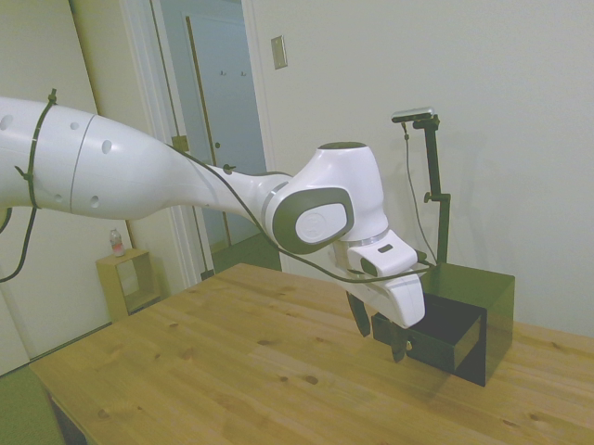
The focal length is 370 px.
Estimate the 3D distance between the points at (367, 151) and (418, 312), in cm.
22.6
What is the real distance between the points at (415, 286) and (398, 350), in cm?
13.6
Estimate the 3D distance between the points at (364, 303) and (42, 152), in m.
0.503
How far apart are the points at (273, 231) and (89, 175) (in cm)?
20.9
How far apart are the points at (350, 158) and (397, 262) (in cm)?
14.8
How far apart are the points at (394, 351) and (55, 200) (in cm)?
49.1
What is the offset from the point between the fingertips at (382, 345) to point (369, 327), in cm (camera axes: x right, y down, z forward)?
-1.5, -2.0, 3.3
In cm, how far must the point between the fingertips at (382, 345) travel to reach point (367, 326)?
4.3
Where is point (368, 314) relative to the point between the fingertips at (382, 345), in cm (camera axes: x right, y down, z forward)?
-2.0, -4.5, 2.5
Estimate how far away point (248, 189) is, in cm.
54.8
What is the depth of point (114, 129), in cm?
37.2
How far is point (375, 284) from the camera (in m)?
0.532
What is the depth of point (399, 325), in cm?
53.9
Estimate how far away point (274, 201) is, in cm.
46.6
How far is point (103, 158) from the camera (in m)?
0.356
